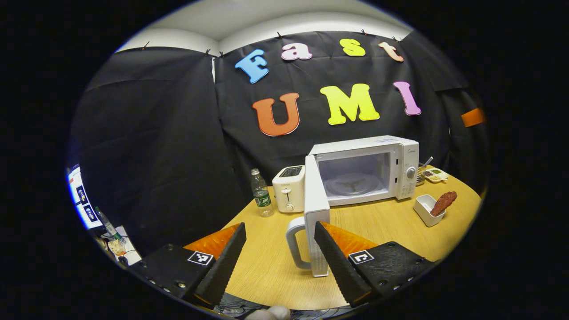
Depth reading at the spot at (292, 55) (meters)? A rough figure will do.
0.72
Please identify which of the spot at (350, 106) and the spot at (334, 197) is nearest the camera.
spot at (334, 197)
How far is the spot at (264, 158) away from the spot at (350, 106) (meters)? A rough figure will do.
0.64
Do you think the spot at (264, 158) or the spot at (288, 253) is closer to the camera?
spot at (288, 253)
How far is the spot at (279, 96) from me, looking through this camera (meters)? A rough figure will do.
0.80
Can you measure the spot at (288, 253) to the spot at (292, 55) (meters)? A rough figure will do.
1.18
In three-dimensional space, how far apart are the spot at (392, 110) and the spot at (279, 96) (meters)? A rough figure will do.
0.73
